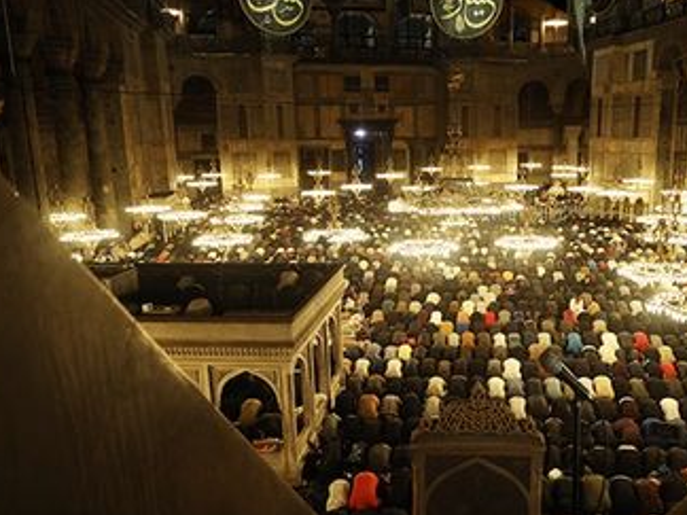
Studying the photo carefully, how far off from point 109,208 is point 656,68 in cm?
1635

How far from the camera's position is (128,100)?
1881 cm

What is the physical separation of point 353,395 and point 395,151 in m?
20.8

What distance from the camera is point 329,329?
30.4 feet

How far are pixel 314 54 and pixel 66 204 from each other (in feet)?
48.6

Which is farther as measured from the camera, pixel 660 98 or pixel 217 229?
pixel 660 98

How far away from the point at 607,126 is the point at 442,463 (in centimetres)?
2111

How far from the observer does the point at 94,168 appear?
52.1ft

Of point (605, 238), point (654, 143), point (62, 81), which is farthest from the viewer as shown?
point (654, 143)

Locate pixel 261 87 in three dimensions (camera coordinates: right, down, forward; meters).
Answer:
(-3.00, -6.52, 26.84)

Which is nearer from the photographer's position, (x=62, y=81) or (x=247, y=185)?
(x=62, y=81)

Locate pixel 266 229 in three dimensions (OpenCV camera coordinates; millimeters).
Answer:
(-2083, -758, 19390)

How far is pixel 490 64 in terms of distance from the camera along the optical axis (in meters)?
27.1

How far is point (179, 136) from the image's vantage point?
1123 inches

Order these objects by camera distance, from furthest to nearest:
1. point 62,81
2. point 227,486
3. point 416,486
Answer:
point 62,81, point 416,486, point 227,486

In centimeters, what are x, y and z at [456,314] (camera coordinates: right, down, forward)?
(197, 98, 1126)

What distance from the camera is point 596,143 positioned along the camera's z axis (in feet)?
78.9

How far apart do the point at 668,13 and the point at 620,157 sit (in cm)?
502

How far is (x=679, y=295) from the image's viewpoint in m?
8.71

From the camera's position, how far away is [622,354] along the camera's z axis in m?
8.79

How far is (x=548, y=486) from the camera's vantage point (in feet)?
20.4

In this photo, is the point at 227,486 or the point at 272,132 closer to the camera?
the point at 227,486

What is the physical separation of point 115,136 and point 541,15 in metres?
20.1
